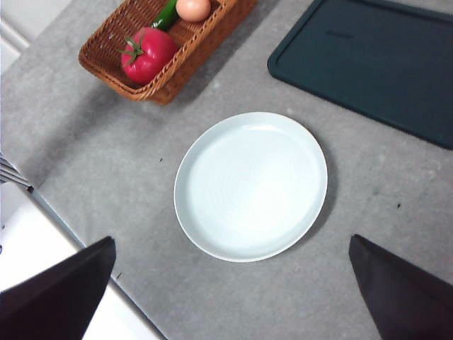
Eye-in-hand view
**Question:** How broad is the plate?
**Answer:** About 0.183 metres.

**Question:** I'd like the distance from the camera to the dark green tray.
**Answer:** About 0.398 metres.

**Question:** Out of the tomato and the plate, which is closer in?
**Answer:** The plate.

